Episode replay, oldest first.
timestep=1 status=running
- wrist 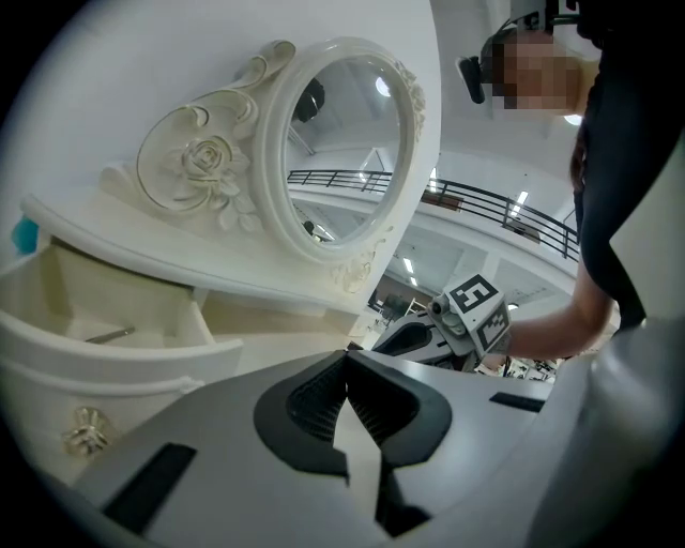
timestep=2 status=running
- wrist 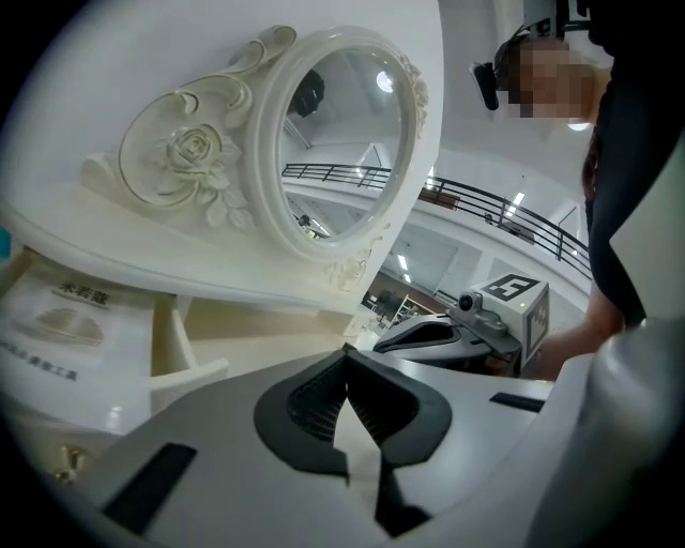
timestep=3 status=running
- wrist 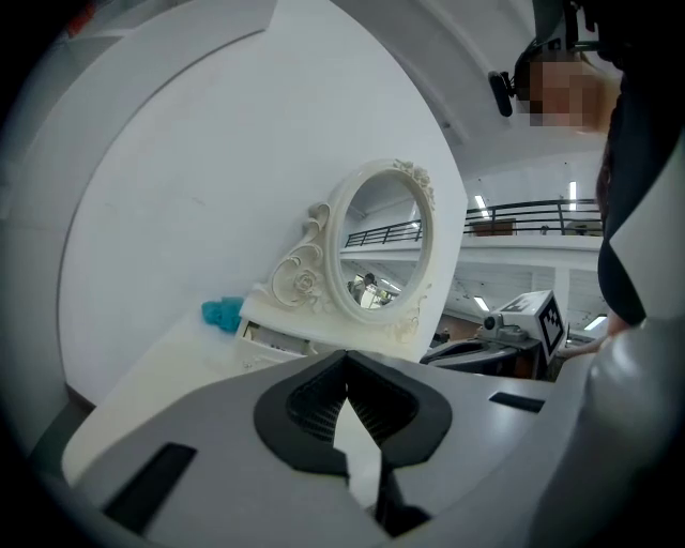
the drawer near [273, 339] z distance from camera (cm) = 31.2
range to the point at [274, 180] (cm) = 41.1
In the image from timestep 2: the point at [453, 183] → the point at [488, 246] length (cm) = 172.4
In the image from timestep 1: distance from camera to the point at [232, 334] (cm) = 19.3
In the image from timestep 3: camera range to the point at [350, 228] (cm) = 54.4
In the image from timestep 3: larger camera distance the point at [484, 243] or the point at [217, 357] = point at [484, 243]
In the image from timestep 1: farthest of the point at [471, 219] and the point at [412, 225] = point at [412, 225]
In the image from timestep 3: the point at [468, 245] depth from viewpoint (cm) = 279.5
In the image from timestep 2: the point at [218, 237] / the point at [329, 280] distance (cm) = 32.9
